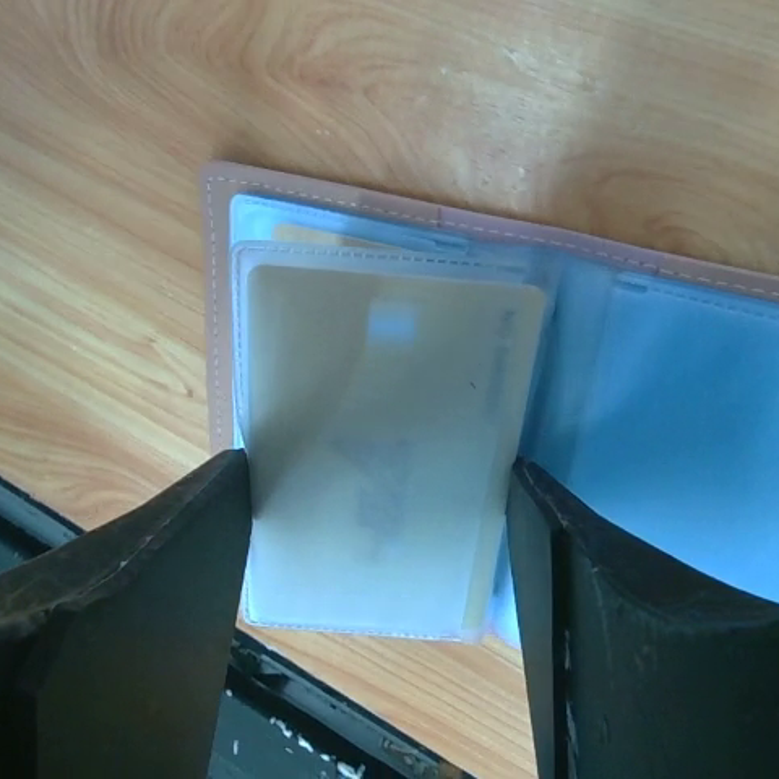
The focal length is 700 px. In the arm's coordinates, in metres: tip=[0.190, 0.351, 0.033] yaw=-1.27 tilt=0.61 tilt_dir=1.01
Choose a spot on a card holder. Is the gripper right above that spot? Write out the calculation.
Card holder: at (765, 414)
Going straight down, the gripper lands at: (379, 469)
Gap right in the image ≈ 0.072 m
Gap up in the image ≈ 0.022 m
Image right, in the arm's axes = (cos(yaw), sin(yaw)) = (cos(-1.27), sin(-1.27)) = (0.296, -0.955)
Image up, in the arm's axes = (-sin(yaw), cos(yaw)) = (0.955, 0.296)
Move = gap right * image right + gap up * image up = 0.072 * (0.296, -0.955) + 0.022 * (0.955, 0.296) = (0.042, -0.062) m
New position = tip + move = (0.190, 0.351) + (0.042, -0.062) = (0.232, 0.289) m
Distance to move = sqrt(0.042^2 + (-0.062)^2) = 0.075 m
Lined up (within 0.02 m)? 0.075 >= 0.02, so no
